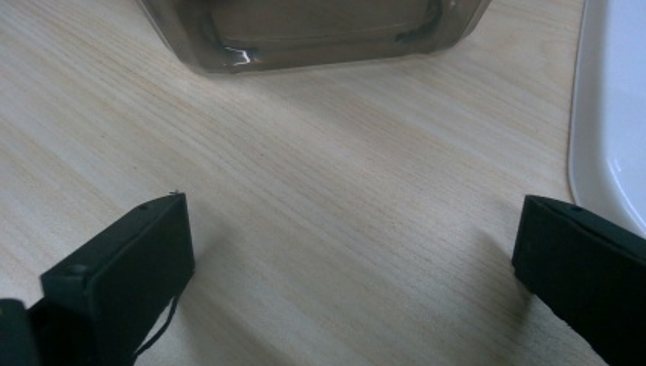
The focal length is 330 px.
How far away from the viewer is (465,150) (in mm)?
115

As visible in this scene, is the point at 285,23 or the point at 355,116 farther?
the point at 285,23

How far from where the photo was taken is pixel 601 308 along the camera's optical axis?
62 millimetres

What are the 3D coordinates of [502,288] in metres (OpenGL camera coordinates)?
(0.051, -0.030, -0.094)

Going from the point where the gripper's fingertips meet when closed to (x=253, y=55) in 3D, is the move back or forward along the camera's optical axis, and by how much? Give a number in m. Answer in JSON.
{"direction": "forward", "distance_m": 0.019}

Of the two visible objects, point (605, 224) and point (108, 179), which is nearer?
point (605, 224)

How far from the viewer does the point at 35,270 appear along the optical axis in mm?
97

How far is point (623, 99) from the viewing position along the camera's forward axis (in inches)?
4.26

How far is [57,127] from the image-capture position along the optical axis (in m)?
0.120

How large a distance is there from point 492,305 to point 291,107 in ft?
0.299

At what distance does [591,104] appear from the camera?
4.47 inches

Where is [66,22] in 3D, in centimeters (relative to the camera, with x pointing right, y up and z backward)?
(-11.3, 7.1, -14.5)

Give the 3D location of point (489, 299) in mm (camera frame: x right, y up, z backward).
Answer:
(47, -33, -92)

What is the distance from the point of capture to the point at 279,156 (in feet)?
0.373

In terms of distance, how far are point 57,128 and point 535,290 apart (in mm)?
160

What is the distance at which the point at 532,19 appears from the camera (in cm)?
14.5

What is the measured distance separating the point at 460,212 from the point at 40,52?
17.6 centimetres

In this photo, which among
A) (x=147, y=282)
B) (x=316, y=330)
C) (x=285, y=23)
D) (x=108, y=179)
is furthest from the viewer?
(x=285, y=23)

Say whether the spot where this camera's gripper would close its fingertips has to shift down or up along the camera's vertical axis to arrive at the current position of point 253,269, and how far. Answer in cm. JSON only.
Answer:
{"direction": "down", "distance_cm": 1.9}

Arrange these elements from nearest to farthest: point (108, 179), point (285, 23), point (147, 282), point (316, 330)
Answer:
point (147, 282), point (316, 330), point (108, 179), point (285, 23)

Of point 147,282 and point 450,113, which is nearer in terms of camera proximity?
point 147,282

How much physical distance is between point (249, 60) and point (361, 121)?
51 mm

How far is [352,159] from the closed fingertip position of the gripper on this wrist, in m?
0.015

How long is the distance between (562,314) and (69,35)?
19.7 cm

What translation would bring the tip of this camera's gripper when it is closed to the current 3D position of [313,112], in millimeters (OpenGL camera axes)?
(-12, 33, -10)

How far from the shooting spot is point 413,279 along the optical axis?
9.5cm

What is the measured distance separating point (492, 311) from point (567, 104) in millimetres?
86
